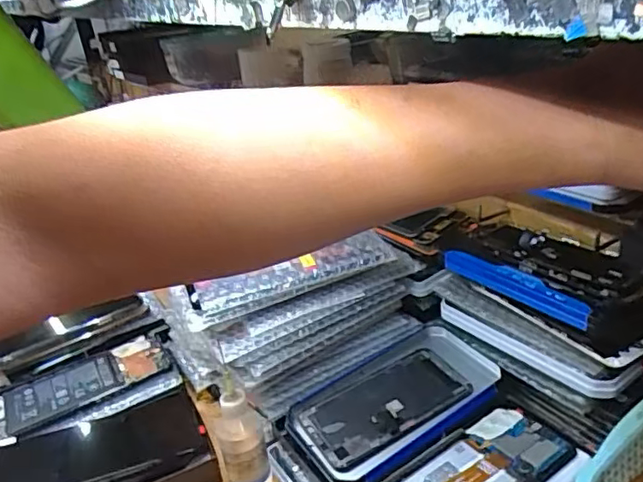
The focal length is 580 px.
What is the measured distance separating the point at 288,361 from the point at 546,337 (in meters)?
0.212

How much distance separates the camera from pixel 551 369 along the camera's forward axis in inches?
18.06

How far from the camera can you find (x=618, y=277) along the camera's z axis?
1.397ft

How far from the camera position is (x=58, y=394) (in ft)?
1.821

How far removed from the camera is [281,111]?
0.856 ft

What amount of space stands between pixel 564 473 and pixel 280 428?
0.223 meters

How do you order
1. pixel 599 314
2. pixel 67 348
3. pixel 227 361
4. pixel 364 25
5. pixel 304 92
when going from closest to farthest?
pixel 364 25 < pixel 304 92 < pixel 599 314 < pixel 227 361 < pixel 67 348

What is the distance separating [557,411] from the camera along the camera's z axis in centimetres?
47.8

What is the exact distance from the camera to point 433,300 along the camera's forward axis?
563 mm

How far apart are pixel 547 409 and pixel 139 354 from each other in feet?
1.272

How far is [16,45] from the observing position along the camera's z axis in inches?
17.93

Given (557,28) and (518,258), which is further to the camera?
(518,258)

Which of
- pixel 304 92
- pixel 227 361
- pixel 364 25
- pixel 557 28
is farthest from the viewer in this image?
pixel 227 361

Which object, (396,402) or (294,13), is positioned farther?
(396,402)

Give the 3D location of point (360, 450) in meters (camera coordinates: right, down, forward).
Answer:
(0.030, 0.162, 0.450)

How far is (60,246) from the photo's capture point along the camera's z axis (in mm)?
247

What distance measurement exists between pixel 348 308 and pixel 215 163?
0.958ft

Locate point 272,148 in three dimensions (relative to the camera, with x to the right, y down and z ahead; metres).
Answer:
(-0.021, -0.039, 0.249)

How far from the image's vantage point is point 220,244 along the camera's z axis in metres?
0.258

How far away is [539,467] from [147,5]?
1.370ft

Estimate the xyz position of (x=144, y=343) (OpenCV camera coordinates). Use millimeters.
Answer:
(-181, 106, 612)

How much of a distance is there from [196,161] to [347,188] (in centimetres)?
6.4
